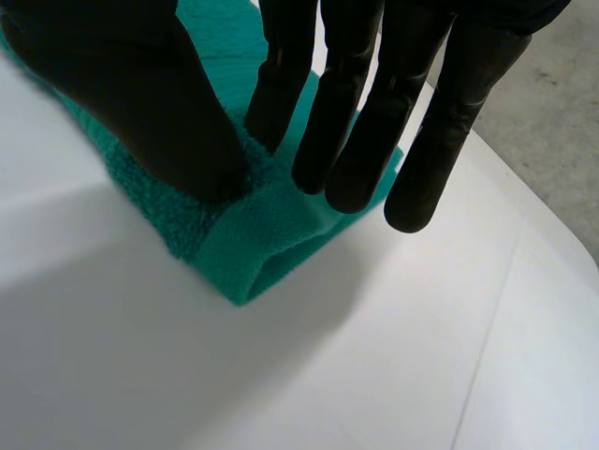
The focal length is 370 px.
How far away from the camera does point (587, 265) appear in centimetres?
44.9

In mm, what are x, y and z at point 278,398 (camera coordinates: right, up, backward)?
(-6, -55, -115)

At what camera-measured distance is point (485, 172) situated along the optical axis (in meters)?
0.426

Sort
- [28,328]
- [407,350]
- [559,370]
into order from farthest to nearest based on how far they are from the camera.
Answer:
[559,370] > [407,350] > [28,328]

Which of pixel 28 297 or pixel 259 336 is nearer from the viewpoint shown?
pixel 28 297

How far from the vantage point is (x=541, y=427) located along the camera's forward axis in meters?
0.181

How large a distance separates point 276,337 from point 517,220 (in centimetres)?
34.4

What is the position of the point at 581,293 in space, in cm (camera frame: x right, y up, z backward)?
(27.7, -7.0, -35.4)

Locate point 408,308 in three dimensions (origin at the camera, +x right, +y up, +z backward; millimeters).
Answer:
(53, -41, -175)

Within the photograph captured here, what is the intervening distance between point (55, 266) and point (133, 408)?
1.74 inches

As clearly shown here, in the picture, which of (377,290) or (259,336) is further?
(377,290)

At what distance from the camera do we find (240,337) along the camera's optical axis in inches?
4.72

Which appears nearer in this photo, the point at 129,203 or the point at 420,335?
the point at 129,203

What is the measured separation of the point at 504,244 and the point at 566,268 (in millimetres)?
132

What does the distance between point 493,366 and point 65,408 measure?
7.40 inches

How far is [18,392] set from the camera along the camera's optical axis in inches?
3.29

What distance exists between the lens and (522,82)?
0.509 m

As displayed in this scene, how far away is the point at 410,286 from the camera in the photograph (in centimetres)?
18.6

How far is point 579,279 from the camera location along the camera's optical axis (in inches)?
15.07

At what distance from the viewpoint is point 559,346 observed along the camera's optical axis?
0.245 m

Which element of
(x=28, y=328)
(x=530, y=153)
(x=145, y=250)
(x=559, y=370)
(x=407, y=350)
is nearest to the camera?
(x=28, y=328)

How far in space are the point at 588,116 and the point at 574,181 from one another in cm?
8.6

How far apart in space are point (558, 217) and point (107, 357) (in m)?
0.610
